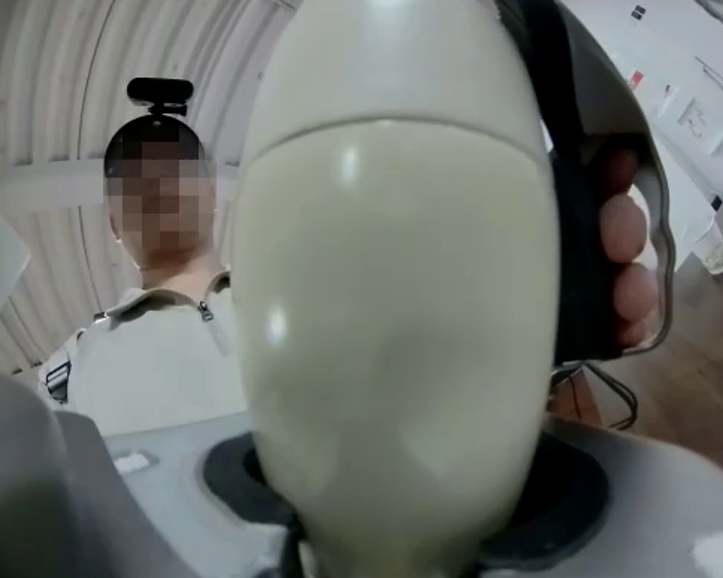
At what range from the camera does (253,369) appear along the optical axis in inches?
3.03

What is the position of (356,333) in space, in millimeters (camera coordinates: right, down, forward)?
(-2, 12, 61)

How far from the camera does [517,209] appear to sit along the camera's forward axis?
58mm

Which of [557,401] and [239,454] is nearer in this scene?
[239,454]

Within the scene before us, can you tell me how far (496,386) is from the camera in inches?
2.25

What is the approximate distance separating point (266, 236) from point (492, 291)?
7.2cm

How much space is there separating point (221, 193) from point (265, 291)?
204.5 cm

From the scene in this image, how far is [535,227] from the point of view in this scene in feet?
0.191

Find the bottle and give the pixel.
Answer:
(395, 306)

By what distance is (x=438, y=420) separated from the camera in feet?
0.190

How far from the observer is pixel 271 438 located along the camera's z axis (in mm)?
75

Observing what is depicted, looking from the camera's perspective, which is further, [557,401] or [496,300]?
[557,401]

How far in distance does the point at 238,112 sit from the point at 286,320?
6.316 feet

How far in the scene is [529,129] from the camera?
6.0 cm

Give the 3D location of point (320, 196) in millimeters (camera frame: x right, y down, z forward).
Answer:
(-12, -27, 64)

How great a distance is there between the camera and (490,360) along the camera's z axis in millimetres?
57

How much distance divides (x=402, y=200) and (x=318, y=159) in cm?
3.1

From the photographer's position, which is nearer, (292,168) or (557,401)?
(292,168)
